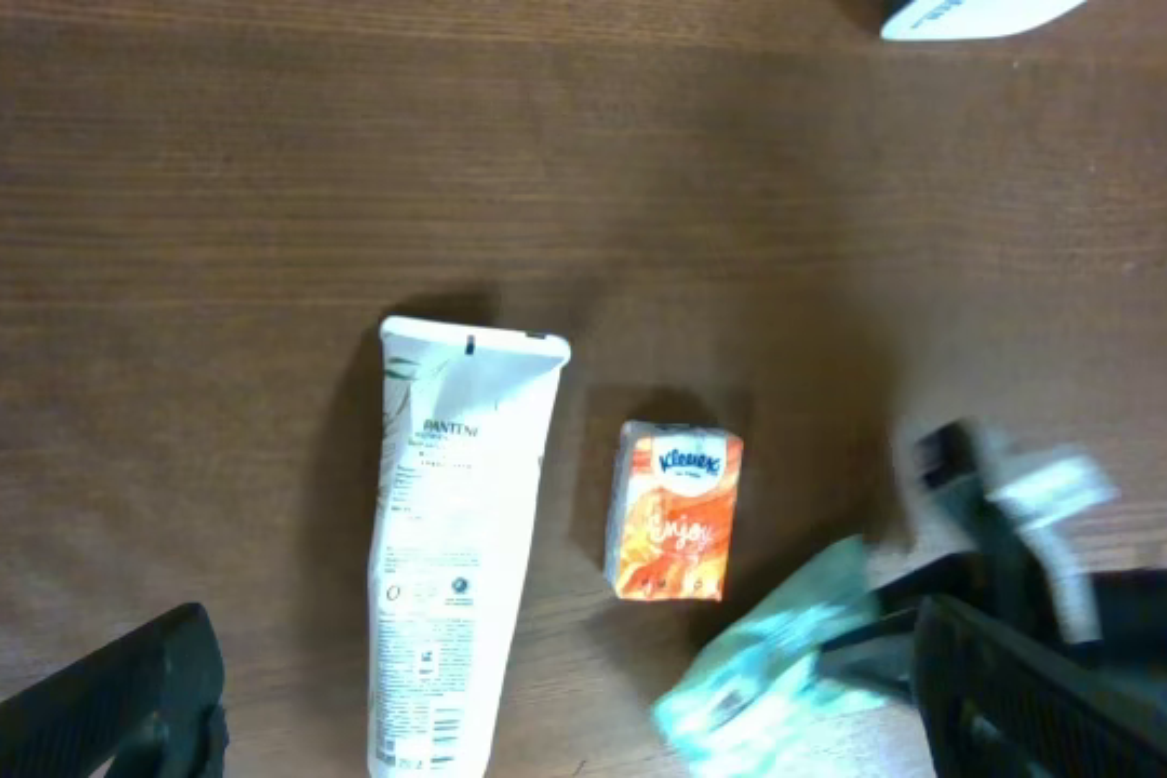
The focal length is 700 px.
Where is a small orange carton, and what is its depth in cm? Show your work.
Position in the image: (677, 461)
Endpoints: (660, 599), (684, 425)
Apparent span = √((684 − 660)² + (599 − 425)²) = 176 px
Actual span ≈ 7.7 cm
Depth = focal length × actual span ÷ apparent span = 700 × 7.7 ÷ 176 = 30.6 cm
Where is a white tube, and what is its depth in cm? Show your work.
Position in the image: (470, 374)
Endpoints: (371, 546), (529, 555)
Apparent span = √((529 − 371)² + (555 − 546)²) = 158 px
Actual span ≈ 6.2 cm
Depth = focal length × actual span ÷ apparent span = 700 × 6.2 ÷ 158 = 27.5 cm
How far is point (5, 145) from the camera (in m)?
0.240
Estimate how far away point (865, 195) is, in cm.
32.8
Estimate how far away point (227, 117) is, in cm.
25.6
